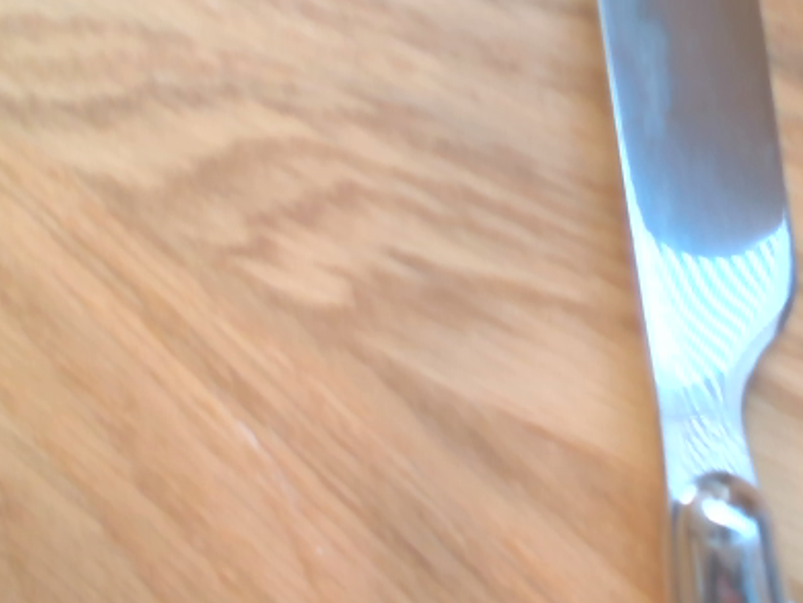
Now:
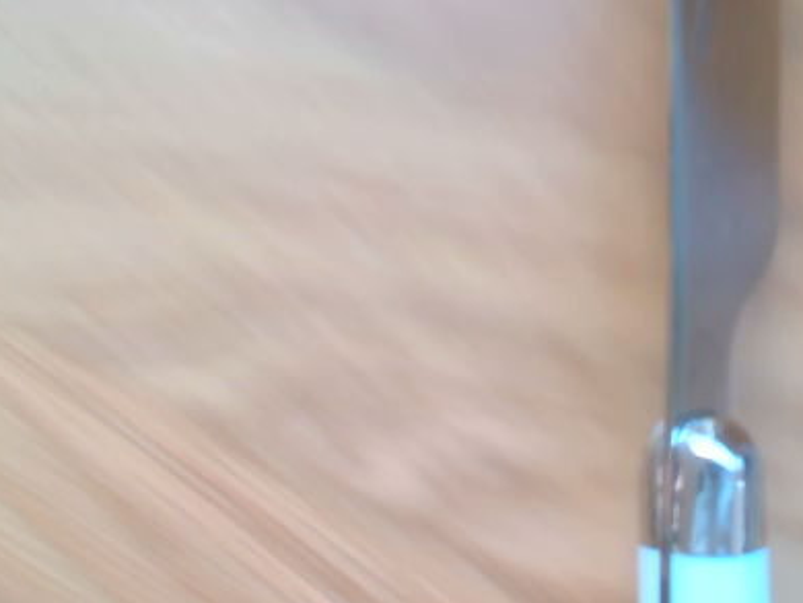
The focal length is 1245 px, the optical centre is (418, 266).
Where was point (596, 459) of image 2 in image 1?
[546, 300]
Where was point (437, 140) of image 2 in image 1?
out of view
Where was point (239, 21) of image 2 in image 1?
out of view
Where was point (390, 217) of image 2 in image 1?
[354, 10]
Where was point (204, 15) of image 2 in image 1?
out of view
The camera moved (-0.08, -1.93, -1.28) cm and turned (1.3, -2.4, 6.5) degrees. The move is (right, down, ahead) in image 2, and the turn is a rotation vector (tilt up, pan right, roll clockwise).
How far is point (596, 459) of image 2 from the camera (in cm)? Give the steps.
Same point in image 1: (546, 300)
Lens distortion: small
Corrected for the turn = (546, 300) rotated by (-1.3, 2.4, -6.5) degrees = (604, 311)
Disparity in y = 311 − 459 = -148 px
Pixels from centre = 311 − 266 = 45 px
Depth = (focal length × move down − pixels from centre × move ahead) / disparity = (1245 × (-1.93) − 45 × (-1.28)) / (-148) = (-2402.85 − (-57.6)) / (-148) = -2345.25 / (-148) = 15.8 cm
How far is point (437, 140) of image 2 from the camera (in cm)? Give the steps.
Same point in image 1: out of view, so can't triangulate
Depth by eye ≈ 15.6 cm
